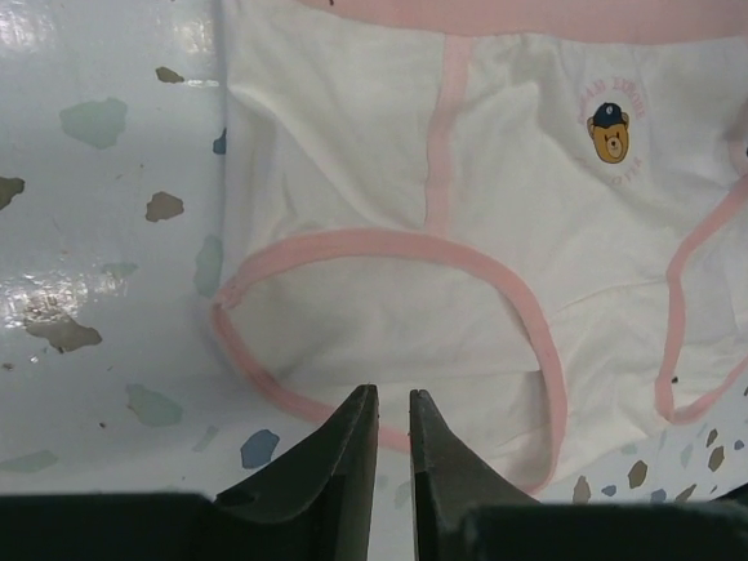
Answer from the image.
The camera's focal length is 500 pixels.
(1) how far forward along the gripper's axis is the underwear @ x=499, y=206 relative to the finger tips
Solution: Roughly 7.1 centimeters ahead of the tips.
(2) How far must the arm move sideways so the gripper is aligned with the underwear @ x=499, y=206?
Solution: Should be 3.7 centimeters to the right.
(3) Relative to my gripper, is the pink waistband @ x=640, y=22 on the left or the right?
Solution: It's right for the pink waistband @ x=640, y=22.
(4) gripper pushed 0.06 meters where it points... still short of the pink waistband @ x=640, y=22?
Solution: Yes.
